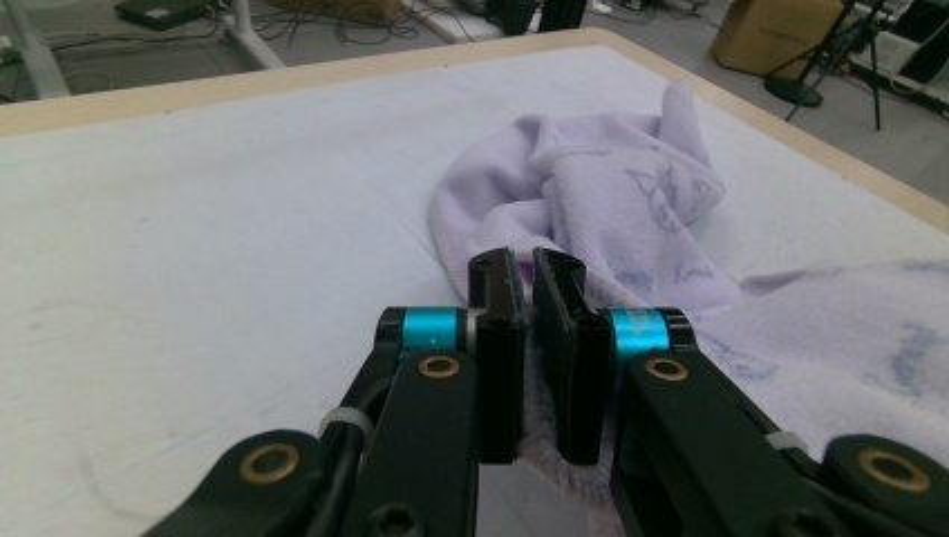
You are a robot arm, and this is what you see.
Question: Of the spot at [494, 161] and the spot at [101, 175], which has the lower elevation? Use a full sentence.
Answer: Of the spot at [494, 161] and the spot at [101, 175], the spot at [101, 175] is lower.

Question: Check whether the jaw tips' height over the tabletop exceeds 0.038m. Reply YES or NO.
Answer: YES

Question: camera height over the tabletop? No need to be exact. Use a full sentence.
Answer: The lens's height over the tabletop is 0.16m.

